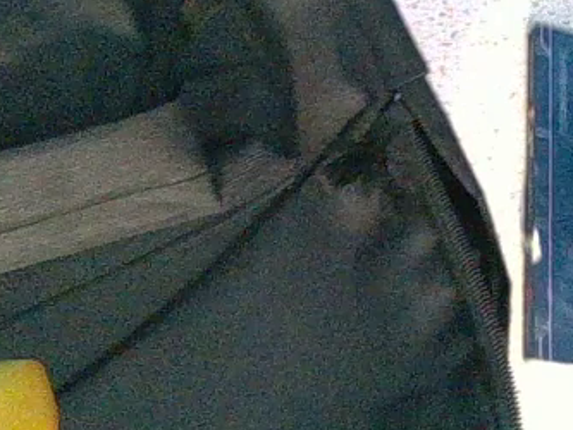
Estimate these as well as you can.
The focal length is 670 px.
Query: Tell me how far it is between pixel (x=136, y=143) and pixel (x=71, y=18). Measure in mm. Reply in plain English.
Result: Pixel (x=71, y=18) lies at a distance from pixel (x=136, y=143) of about 40 mm.
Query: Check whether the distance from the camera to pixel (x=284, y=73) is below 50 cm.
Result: yes
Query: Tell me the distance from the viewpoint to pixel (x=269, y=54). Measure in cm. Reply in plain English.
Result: In this image, the depth of pixel (x=269, y=54) is roughly 23.6 cm.
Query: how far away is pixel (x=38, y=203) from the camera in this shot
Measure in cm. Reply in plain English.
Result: The range from the camera to pixel (x=38, y=203) is 19.8 cm.
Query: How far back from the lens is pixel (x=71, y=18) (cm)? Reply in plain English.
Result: The z-distance from the camera to pixel (x=71, y=18) is 19.5 cm.
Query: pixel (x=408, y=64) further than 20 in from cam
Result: no
